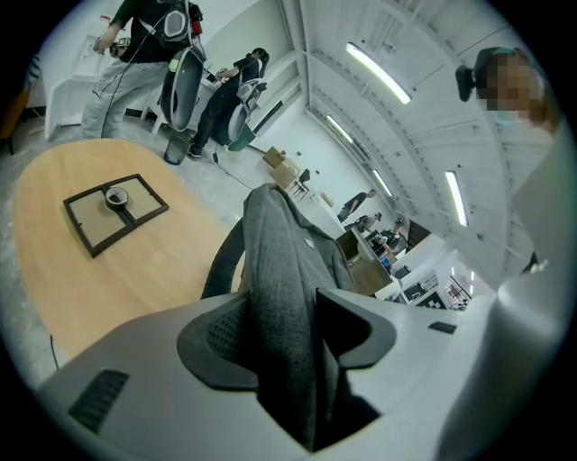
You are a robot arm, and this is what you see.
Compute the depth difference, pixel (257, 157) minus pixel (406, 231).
-0.78 m.
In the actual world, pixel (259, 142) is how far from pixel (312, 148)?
1.94 m.
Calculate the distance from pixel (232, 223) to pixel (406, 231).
5.90 m.
